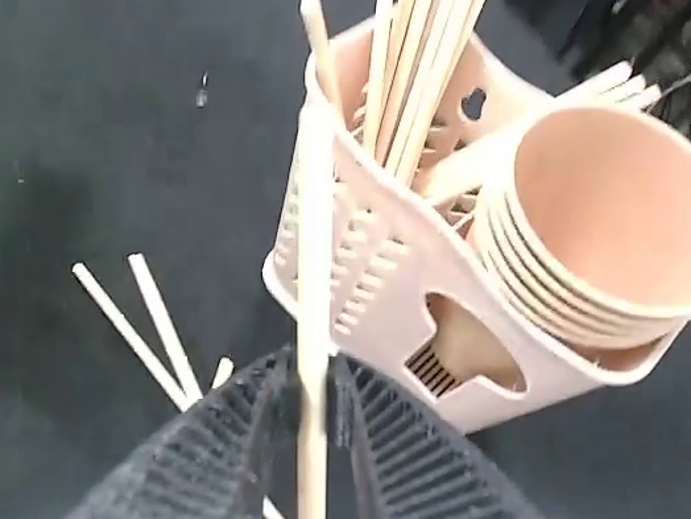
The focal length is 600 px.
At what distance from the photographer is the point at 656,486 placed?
1.053 feet

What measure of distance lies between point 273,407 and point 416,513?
0.116ft

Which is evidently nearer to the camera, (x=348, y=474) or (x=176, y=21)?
(x=348, y=474)

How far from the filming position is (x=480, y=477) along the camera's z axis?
0.089 meters

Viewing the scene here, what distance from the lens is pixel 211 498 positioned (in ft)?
0.278

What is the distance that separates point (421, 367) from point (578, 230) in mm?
89

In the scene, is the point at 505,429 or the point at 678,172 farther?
the point at 505,429

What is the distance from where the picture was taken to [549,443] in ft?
1.043

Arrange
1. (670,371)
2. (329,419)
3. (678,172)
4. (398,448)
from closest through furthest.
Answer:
(398,448), (329,419), (678,172), (670,371)

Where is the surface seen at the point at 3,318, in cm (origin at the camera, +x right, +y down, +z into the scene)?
(-16.3, 2.8, 28.7)

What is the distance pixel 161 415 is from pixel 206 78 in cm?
19.7

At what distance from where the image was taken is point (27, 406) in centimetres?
27.6

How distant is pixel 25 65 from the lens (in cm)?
34.0

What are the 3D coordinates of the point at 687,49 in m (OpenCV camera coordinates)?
(0.849, -0.520, 1.489)

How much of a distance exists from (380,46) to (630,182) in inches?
4.10

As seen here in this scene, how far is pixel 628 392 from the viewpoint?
0.338 meters

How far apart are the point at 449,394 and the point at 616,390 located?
0.442 ft

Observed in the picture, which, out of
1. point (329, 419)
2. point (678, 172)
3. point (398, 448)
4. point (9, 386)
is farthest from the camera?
point (9, 386)

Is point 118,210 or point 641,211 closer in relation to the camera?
point 641,211

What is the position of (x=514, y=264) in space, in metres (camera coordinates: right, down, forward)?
(0.052, 0.002, 0.185)

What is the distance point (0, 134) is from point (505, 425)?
309mm

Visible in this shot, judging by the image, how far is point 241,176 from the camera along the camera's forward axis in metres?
0.340

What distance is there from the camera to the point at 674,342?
355 millimetres
